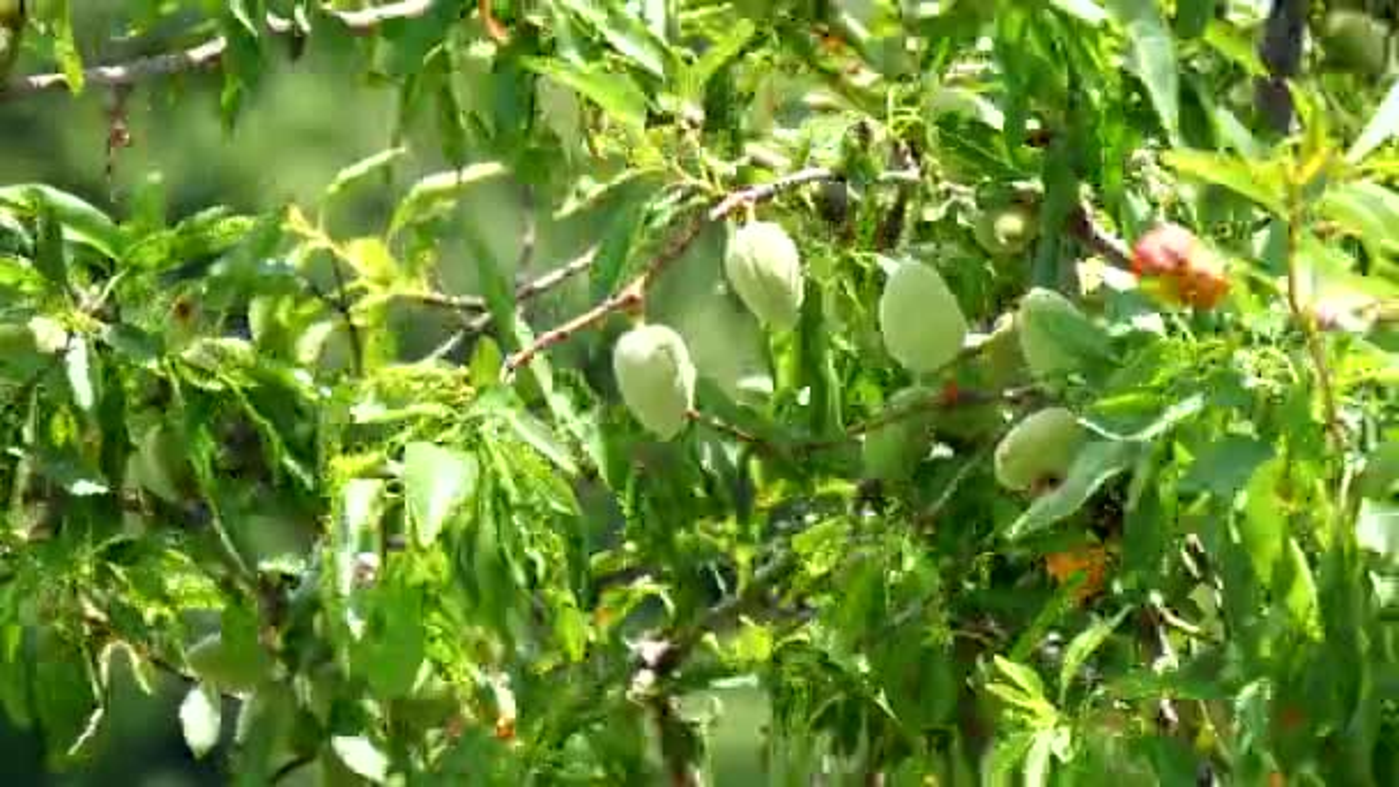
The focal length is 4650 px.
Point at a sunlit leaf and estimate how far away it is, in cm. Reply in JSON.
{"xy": [436, 486], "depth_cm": 146.1}
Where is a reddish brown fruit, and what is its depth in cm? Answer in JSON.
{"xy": [1181, 265], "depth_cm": 138.7}
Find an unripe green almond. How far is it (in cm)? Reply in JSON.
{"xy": [654, 378], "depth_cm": 160.3}
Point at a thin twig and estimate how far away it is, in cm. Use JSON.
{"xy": [661, 263], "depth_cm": 156.7}
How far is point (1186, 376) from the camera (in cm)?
141.0
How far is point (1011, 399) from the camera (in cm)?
163.5
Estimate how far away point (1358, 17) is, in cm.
198.2
